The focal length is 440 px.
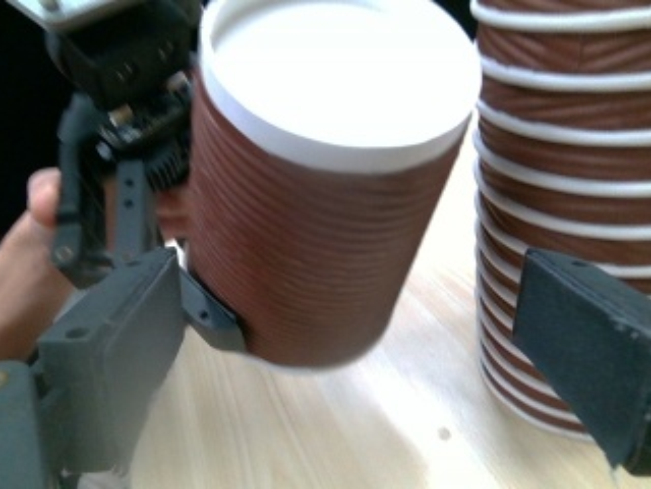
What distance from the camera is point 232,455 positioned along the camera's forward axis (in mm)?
224

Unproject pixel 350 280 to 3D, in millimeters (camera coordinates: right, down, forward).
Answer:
(7, 9, 118)

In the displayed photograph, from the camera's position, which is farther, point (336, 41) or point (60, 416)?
point (336, 41)

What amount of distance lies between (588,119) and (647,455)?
8.6 centimetres

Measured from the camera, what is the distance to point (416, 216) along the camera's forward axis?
0.352 feet

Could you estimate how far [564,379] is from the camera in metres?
0.09

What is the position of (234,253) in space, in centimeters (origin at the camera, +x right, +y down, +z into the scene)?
(-2.4, 0.2, 11.7)

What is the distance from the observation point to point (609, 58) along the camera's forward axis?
10.9cm

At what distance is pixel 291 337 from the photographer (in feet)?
0.46

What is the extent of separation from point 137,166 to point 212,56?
10.0cm

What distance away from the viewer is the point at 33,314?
0.25m

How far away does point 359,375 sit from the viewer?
0.813ft

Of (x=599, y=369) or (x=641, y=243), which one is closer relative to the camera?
(x=599, y=369)

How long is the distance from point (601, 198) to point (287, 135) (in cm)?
9.9

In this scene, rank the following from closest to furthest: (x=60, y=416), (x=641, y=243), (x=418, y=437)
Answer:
(x=60, y=416), (x=641, y=243), (x=418, y=437)

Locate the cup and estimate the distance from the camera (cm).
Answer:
(316, 192), 9.2 cm

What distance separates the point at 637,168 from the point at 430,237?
0.21m

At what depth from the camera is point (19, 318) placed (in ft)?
0.80
